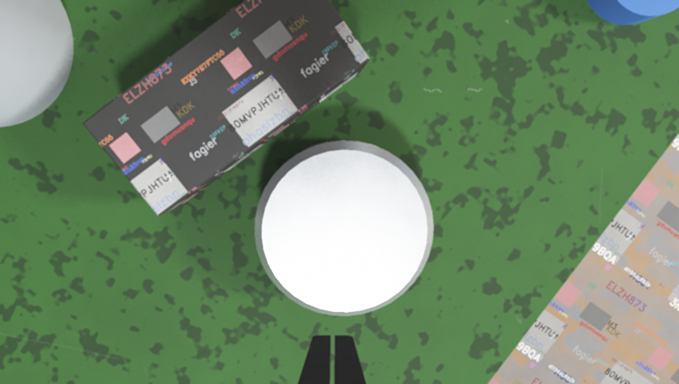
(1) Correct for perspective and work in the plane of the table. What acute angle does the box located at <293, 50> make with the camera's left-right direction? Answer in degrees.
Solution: 36
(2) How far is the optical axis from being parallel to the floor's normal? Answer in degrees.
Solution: 8
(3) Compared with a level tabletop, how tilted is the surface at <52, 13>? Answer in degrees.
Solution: 89
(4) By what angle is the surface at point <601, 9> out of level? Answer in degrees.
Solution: 90
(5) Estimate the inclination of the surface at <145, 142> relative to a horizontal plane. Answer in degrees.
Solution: 0
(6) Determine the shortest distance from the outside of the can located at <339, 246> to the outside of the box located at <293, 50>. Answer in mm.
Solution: 14
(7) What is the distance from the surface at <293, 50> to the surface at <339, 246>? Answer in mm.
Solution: 89
